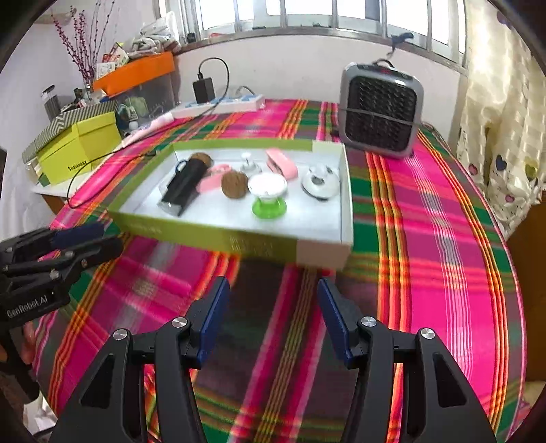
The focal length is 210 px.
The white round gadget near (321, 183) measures 3.9 cm across.
